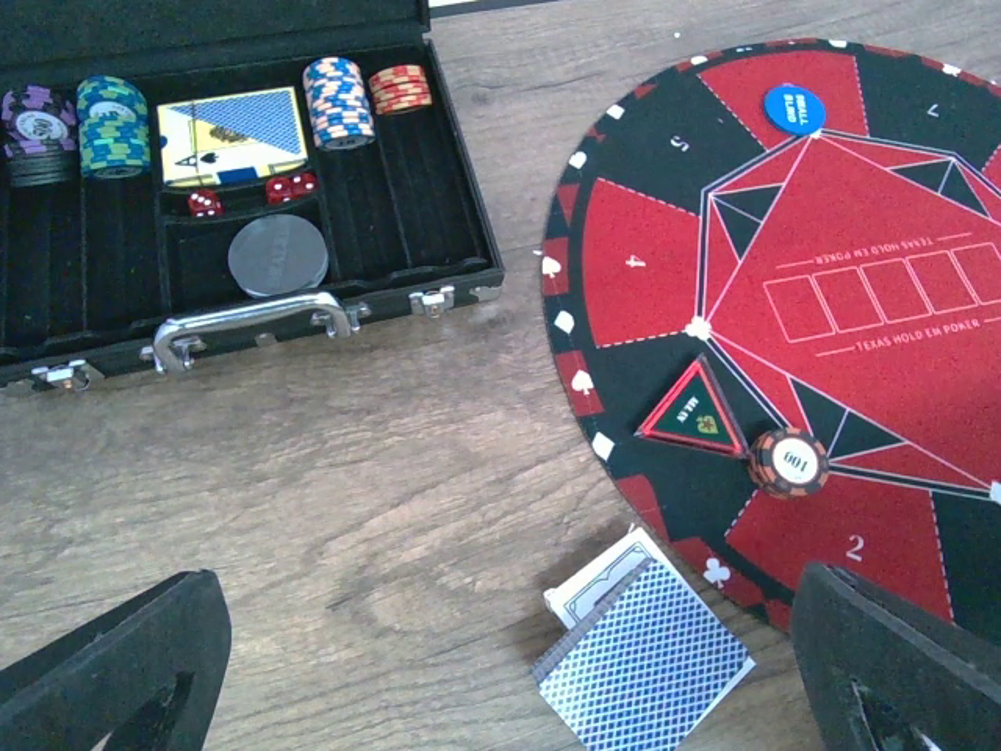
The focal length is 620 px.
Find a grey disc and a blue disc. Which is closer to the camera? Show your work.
Grey disc: at (279, 257), depth ≈ 38.2 cm
Blue disc: at (793, 108), depth ≈ 47.6 cm
Depths: 38.2 < 47.6
Closer: grey disc
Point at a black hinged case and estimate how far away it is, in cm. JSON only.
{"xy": [116, 282], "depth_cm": 37.5}
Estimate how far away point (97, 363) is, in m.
0.340
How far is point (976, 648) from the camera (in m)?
0.066
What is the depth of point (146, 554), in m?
0.327
